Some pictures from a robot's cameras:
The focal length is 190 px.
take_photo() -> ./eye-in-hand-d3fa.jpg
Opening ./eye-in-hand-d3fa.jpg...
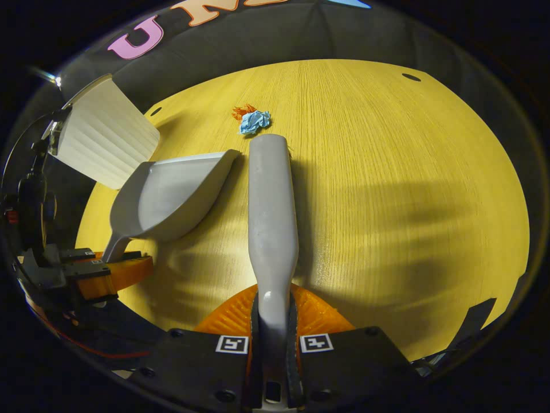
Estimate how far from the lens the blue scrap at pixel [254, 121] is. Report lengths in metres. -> 0.227
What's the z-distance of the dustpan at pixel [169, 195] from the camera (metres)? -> 0.226
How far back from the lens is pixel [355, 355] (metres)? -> 0.047
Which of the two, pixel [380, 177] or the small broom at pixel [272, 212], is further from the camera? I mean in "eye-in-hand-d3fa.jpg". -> pixel [380, 177]
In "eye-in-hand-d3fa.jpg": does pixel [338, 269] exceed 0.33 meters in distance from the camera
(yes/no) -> no
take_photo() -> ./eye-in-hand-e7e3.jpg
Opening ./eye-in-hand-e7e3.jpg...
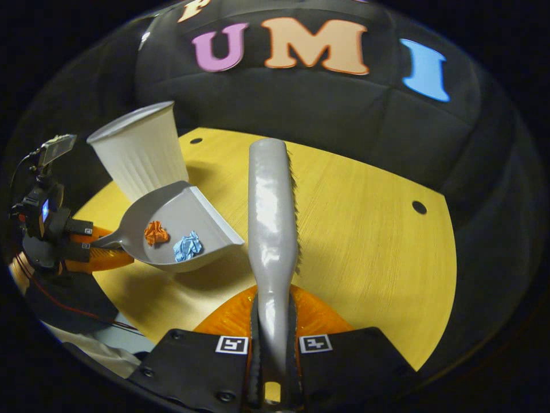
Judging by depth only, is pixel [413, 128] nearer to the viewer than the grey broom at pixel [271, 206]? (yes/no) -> no
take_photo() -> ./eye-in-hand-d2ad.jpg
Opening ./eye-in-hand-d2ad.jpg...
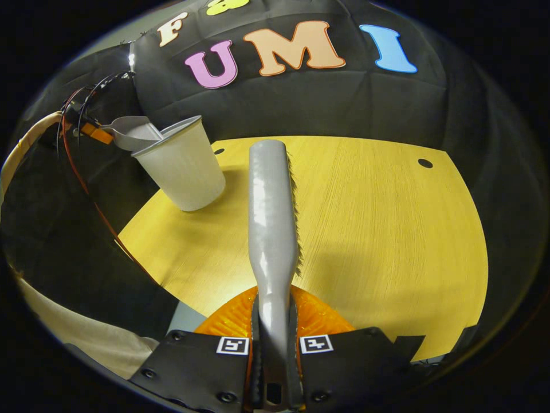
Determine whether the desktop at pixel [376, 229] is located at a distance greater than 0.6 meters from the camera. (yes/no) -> no
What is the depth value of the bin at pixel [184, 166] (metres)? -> 0.368
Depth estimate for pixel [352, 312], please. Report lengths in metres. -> 0.218
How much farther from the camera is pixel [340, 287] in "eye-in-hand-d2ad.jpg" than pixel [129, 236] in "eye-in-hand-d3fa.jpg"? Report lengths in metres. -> 0.103
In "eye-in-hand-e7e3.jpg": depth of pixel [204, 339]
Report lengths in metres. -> 0.059
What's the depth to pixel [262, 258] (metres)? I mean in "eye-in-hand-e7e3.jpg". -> 0.109
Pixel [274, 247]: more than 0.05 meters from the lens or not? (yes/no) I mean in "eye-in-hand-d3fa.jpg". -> yes
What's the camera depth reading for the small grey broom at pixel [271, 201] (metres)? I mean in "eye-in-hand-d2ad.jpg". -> 0.121
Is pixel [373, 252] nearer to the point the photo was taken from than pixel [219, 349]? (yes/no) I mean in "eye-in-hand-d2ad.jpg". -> no
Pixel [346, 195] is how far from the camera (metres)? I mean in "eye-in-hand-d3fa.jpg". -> 0.166
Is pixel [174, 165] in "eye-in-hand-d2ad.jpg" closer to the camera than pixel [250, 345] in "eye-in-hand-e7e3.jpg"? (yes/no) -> no
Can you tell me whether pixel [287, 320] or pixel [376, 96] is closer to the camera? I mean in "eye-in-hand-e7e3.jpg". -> pixel [287, 320]
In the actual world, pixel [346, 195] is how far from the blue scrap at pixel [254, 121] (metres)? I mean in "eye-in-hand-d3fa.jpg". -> 0.160
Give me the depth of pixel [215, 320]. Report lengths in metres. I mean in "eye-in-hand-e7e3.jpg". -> 0.083
